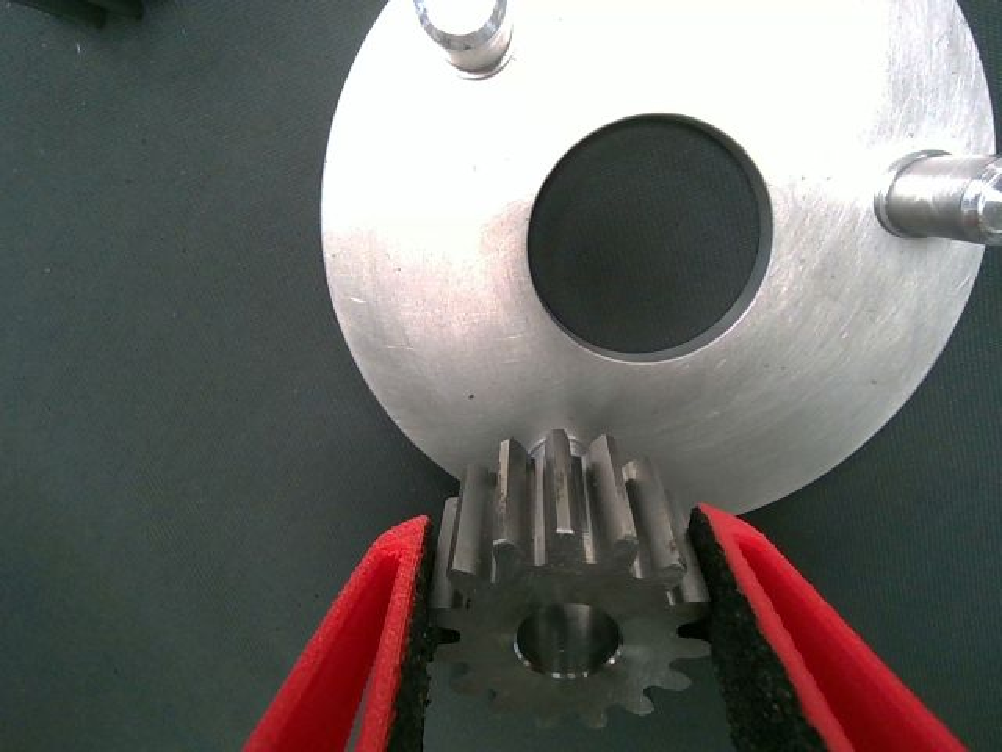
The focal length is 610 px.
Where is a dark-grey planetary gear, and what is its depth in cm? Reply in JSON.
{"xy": [569, 583], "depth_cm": 8.2}
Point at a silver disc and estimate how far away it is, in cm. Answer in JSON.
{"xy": [822, 90], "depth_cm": 11.3}
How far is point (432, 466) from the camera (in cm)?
14.8
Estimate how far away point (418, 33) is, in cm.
11.2
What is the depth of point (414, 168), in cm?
12.0
